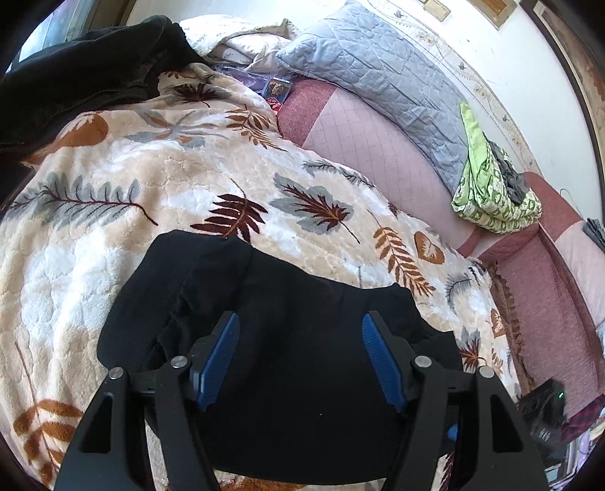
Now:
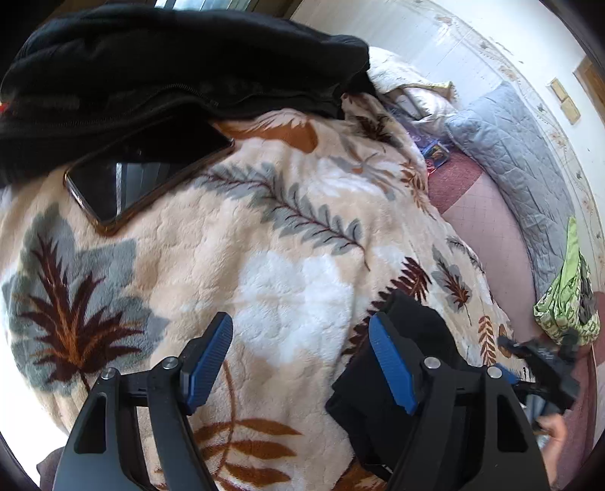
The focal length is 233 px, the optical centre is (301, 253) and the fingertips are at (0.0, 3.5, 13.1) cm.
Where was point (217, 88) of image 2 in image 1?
[26, 129]
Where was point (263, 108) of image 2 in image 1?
[61, 125]
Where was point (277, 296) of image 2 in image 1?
[49, 283]
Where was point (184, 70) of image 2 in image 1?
out of view
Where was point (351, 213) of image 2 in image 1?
[131, 178]
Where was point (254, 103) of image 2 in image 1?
[54, 124]
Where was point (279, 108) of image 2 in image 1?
[74, 117]
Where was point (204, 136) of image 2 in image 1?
[14, 176]
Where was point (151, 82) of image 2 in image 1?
out of view
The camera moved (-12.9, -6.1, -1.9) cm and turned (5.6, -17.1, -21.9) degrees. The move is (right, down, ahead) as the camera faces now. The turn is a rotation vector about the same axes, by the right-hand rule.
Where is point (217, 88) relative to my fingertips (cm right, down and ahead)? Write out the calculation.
Match in image 1: (26, 129)
Lens distortion: too large to triangulate
Estimated depth ≈ 21.6 cm
Right of the camera ≈ -10.1 cm
Down from the camera ≈ -19.9 cm
From the fingertips = (right, down, depth) - fingertips = (-10.1, -19.9, 21.6) - (0.0, 3.5, 13.1) = (-10.1, -23.4, 8.5) cm
Would the fingertips close on that exact spot? no
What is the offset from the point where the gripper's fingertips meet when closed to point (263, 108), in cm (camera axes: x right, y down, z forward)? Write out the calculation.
Match in image 1: (61, 125)
Lens distortion: too large to triangulate
Estimated depth ≈ 24.9 cm
Right of the camera ≈ -4.7 cm
Down from the camera ≈ -18.3 cm
From the fingertips = (right, down, depth) - fingertips = (-4.7, -18.3, 24.9) - (0.0, 3.5, 13.1) = (-4.7, -21.8, 11.8) cm
Would the fingertips close on that exact spot? no
